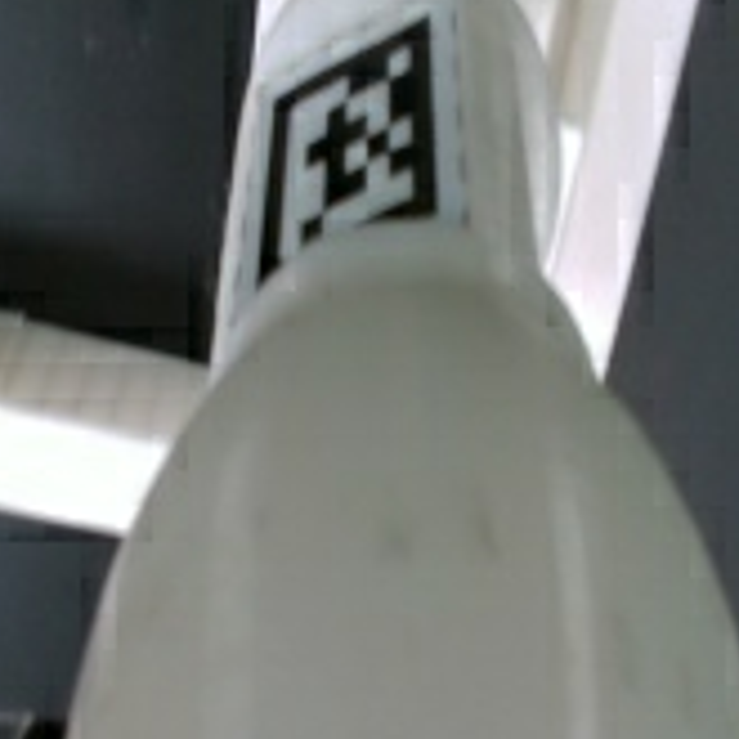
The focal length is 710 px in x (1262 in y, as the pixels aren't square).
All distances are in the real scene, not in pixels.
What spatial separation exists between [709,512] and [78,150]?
225mm

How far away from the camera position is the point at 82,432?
7.80 inches

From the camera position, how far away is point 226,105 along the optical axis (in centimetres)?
20.6

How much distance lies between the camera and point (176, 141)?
0.207 metres

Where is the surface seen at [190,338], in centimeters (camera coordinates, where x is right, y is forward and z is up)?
(-5.8, 22.5, 0.6)

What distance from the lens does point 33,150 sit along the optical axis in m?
0.205

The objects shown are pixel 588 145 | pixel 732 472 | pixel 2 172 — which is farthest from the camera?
pixel 732 472

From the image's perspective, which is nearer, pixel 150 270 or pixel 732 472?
pixel 150 270

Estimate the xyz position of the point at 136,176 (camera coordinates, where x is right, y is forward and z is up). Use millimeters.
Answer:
(-70, 209, 32)

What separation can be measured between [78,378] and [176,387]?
2.9 centimetres

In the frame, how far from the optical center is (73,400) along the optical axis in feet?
0.666

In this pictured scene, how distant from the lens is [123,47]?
0.653ft

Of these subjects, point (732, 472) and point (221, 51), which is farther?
point (732, 472)

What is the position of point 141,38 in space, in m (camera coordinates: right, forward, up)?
(-0.065, 0.199, 0.053)

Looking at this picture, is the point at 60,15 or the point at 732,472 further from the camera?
the point at 732,472

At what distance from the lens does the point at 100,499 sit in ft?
0.669

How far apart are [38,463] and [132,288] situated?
41mm

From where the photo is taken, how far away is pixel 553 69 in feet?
0.642

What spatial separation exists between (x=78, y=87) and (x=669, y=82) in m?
0.160

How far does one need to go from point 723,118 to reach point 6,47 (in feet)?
0.688

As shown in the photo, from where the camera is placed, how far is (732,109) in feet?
0.719

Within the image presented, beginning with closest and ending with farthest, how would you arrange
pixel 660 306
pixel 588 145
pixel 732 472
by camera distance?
pixel 588 145 → pixel 660 306 → pixel 732 472

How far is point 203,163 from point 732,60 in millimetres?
157
